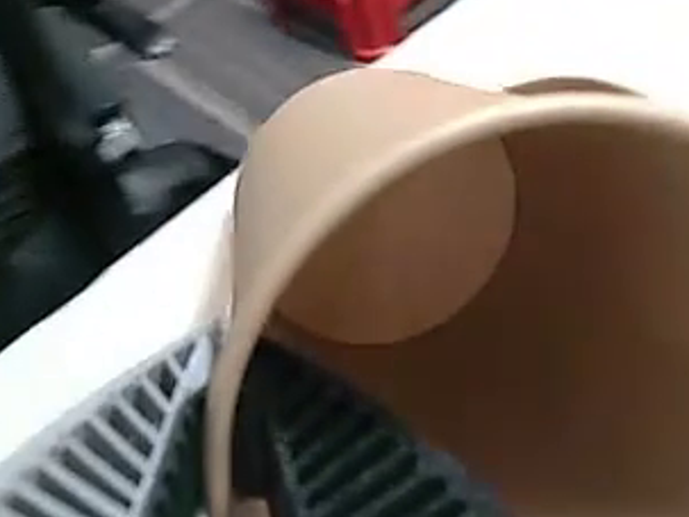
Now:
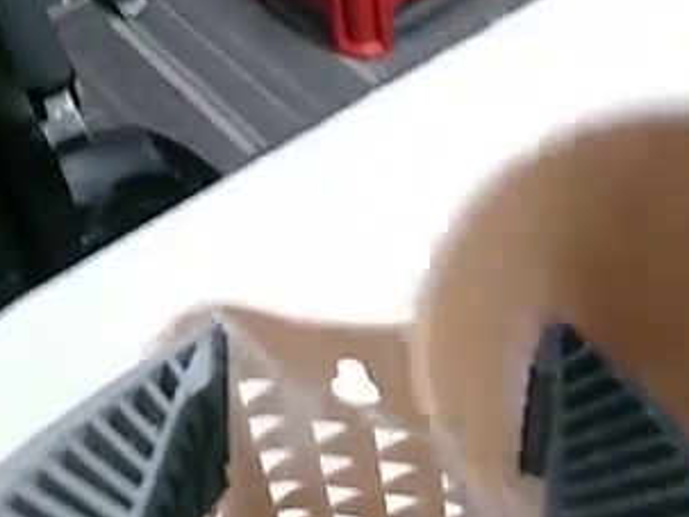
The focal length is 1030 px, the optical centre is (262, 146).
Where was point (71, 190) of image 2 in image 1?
[129, 202]
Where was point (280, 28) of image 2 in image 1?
[301, 46]
